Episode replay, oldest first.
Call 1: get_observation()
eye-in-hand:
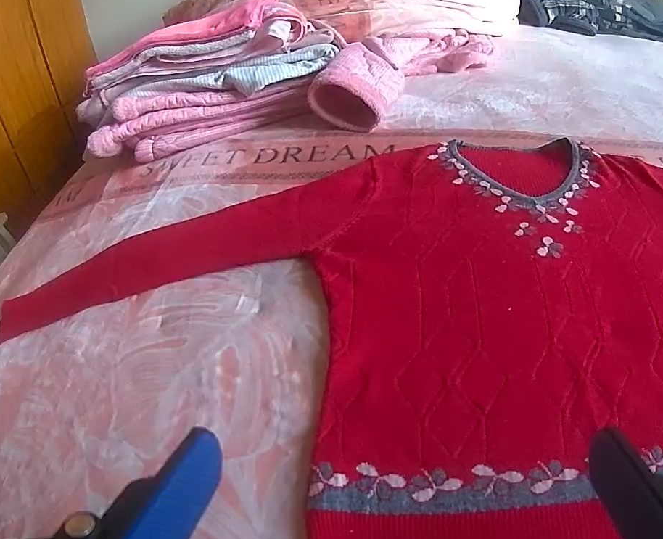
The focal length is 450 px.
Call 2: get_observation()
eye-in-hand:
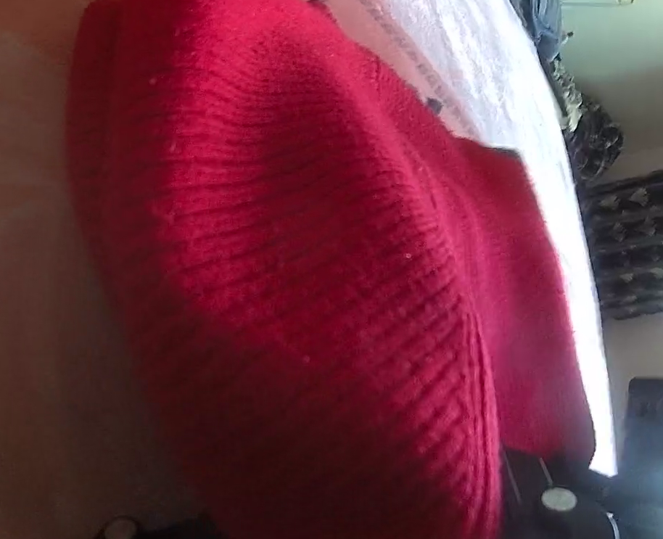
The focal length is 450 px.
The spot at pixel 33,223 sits 0.072 metres from the camera.
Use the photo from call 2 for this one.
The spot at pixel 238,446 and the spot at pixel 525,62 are 0.949 metres apart.
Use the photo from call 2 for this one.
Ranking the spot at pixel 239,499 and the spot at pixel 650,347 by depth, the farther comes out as the spot at pixel 650,347.
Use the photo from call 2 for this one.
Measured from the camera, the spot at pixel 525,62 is 0.792 metres away.
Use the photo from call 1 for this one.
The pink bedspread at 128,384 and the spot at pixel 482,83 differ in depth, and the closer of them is the pink bedspread at 128,384.
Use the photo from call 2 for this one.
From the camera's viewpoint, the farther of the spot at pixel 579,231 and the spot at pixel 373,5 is the spot at pixel 579,231.
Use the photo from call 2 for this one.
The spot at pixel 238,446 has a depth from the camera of 0.069 metres.
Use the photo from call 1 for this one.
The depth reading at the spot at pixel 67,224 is 0.665 metres.
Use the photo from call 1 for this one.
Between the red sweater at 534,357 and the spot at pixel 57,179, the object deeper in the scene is the spot at pixel 57,179.
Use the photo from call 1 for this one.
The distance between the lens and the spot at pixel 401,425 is 0.301 metres.
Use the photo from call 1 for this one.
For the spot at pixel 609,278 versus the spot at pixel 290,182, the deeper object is the spot at pixel 290,182.
